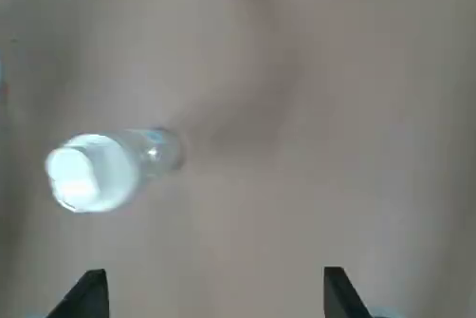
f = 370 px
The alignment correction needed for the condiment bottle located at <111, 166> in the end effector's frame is 102 millimeters to the left and 14 millimeters up.
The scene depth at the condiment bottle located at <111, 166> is 315 millimeters.
